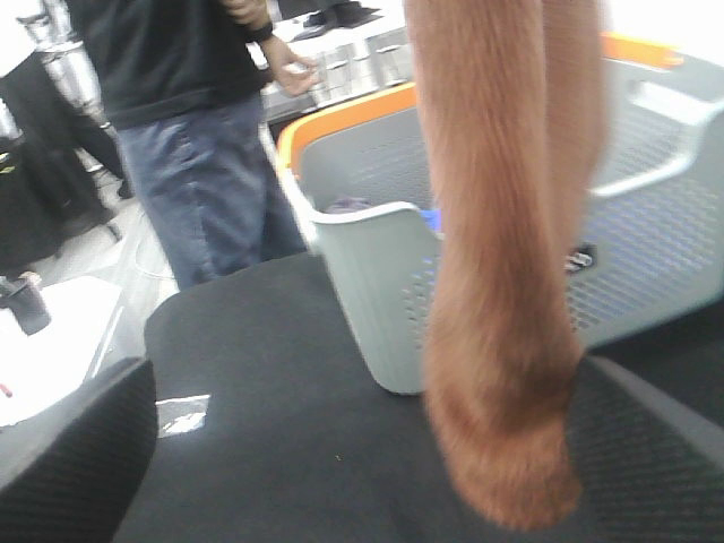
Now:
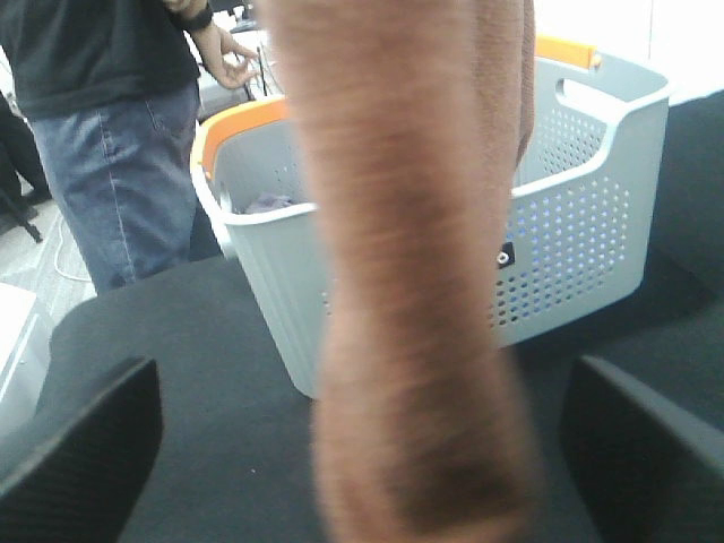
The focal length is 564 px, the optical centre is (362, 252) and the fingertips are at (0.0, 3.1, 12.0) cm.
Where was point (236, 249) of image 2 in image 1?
[324, 246]
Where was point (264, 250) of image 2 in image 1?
[350, 247]
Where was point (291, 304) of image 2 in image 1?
[374, 300]
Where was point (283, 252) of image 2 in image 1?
[368, 250]
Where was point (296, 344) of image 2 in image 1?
[378, 338]
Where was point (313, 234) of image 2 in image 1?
[397, 233]
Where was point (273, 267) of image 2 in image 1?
[358, 263]
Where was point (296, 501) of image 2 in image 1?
[380, 487]
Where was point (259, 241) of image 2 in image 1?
[346, 239]
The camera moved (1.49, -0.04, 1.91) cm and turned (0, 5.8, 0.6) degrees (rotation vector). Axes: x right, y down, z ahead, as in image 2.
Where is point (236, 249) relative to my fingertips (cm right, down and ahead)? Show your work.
In image 1: (324, 246)
Lens distortion: small
Without the rotation = (324, 246) rotated by (0, -5.8, -0.6) degrees = (266, 247)
Shift in x = 266 − 236 = 30 px
Pixels from centre = 266 − 362 = -96 px
Depth = (focal length × move right − pixels from centre × move ahead) ÷ shift = (564 × 1.49 − (-96) × 1.91) ÷ 30 = (840.36 − (-183.36)) ÷ 30 = 1023.72 ÷ 30 = 34.1 cm
Right of the camera = (x − centre x) × depth ÷ focal length = (236 − 362) × 34.1 ÷ 564 = -7.6 cm
Down from the camera = (y − centre y) × depth ÷ focal length = (249 − 252) × 34.1 ÷ 564 = -0.2 cm
From the fingertips = (right, down, depth) − fingertips = (-7.6, -0.2, 34.1) − (0.0, 3.1, 12.0) = (-7.6, -3.3, 22.1) cm
Between the fingers? no
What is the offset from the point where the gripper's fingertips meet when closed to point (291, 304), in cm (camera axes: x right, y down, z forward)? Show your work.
In image 1: (374, 300)
Lens distortion: small
Without the rotation = (374, 300) rotated by (0, -5.8, -0.6) degrees = (317, 300)
Shift in x = 317 − 291 = 26 px
Pixels from centre = 317 − 362 = -45 px
Depth = (focal length × move right − pixels from centre × move ahead) ÷ shift = (564 × 1.49 − (-45) × 1.91) ÷ 26 = (840.36 − (-85.95)) ÷ 26 = 926.31 ÷ 26 = 35.6 cm
Right of the camera = (x − centre x) × depth ÷ focal length = (291 − 362) × 35.6 ÷ 564 = -4.5 cm
Down from the camera = (y − centre y) × depth ÷ focal length = (304 − 252) × 35.6 ÷ 564 = 3.3 cm
From the fingertips = (right, down, depth) − fingertips = (-4.5, 3.3, 35.6) − (0.0, 3.1, 12.0) = (-4.5, 0.2, 23.6) cm
Between the fingers? no
